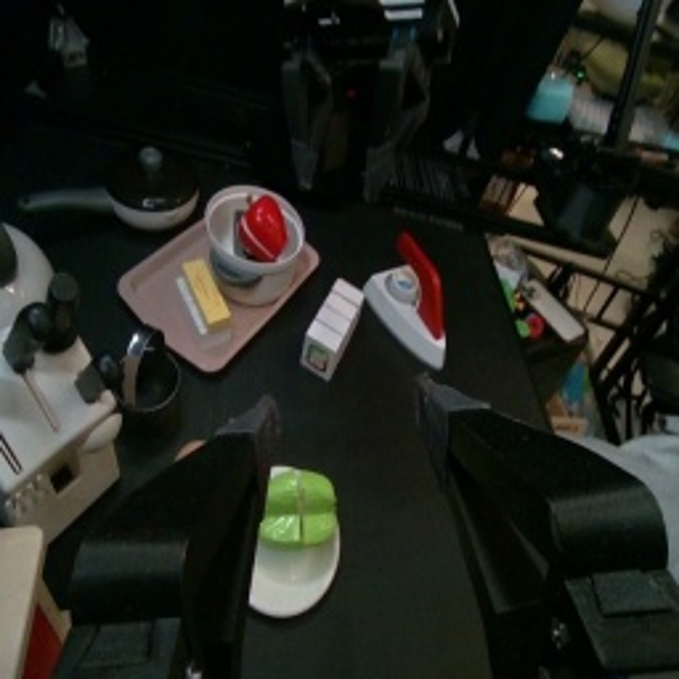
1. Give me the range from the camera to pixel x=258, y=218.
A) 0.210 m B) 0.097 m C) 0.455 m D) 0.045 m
C
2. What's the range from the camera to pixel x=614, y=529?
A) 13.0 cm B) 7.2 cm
B
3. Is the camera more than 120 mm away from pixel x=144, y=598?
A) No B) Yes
A
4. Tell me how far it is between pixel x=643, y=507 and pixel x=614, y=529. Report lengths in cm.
0.6 cm
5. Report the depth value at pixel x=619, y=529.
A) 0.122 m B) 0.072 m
B
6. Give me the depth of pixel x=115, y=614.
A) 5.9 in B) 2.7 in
B
